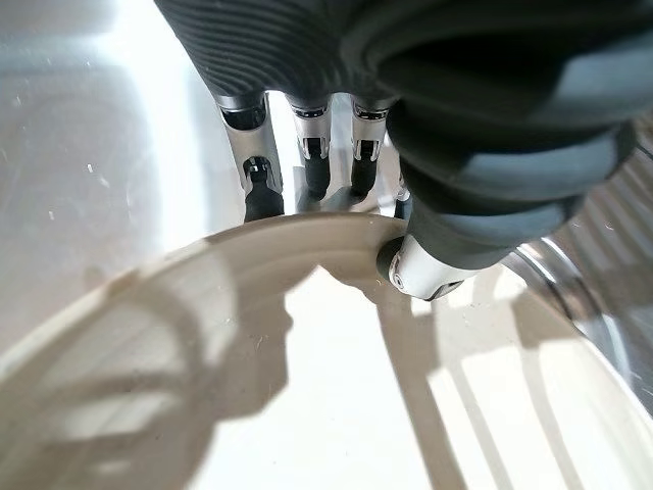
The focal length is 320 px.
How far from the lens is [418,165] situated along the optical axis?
6.1 centimetres

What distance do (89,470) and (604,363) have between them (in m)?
0.179

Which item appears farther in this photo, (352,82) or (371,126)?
(371,126)

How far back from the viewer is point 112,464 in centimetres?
10.6

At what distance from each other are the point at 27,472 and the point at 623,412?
190mm

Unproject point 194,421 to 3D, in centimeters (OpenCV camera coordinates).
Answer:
(-5.1, 5.8, 11.8)

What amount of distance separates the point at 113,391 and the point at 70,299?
0.070 meters

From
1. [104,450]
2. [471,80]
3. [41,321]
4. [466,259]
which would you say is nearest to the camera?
[471,80]

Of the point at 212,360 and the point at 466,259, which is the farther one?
the point at 212,360

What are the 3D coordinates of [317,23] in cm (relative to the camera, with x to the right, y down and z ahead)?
(-0.3, -4.6, 6.2)

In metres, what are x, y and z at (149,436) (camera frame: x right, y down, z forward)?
(-0.065, 0.061, 0.113)

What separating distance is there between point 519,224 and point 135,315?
11.9 centimetres

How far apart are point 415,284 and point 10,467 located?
129 millimetres

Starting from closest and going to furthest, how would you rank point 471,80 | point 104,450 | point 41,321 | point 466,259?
point 471,80 < point 466,259 < point 104,450 < point 41,321

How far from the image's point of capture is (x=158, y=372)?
0.389 ft

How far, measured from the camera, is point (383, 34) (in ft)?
0.162

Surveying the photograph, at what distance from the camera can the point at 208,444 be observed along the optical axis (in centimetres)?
11.5

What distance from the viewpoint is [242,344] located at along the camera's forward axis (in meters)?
0.129

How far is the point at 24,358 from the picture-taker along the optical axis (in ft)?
0.309

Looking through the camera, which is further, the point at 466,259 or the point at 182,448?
the point at 182,448

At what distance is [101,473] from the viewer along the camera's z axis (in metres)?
0.104

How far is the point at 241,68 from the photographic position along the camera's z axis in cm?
8.0

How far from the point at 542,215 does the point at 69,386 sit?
0.140m
